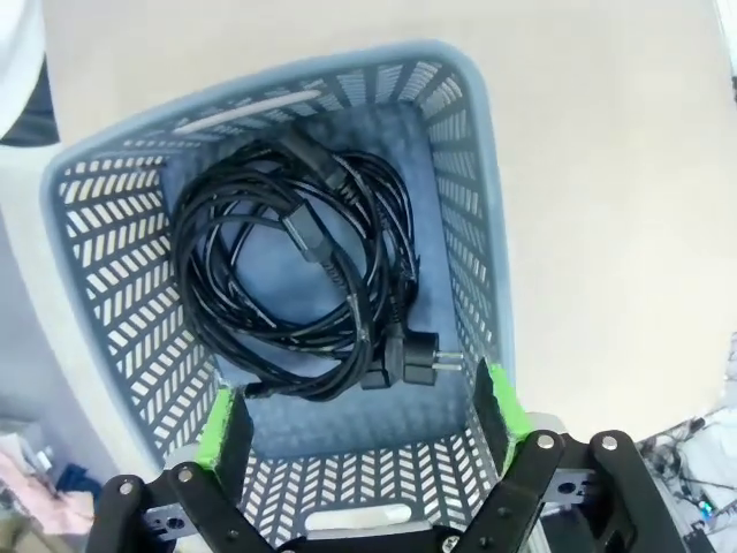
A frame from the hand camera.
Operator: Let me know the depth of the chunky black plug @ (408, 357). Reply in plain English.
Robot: I'd estimate 27.1cm.
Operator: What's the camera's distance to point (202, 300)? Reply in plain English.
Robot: That's 29.3cm.
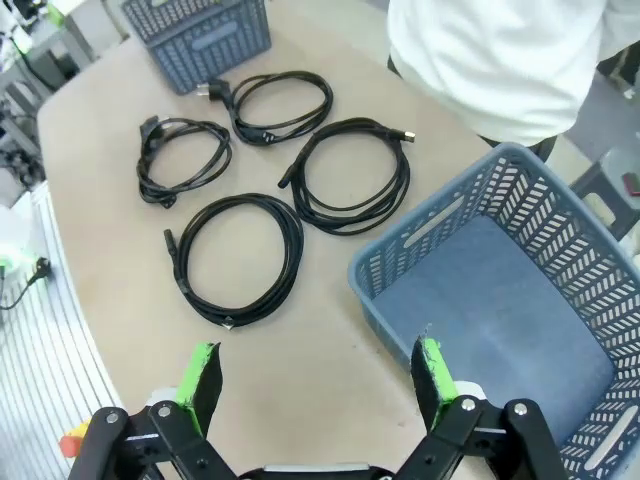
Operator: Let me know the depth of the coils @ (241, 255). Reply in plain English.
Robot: I'd estimate 44.1cm.
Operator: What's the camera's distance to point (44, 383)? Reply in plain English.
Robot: That's 54.0cm.
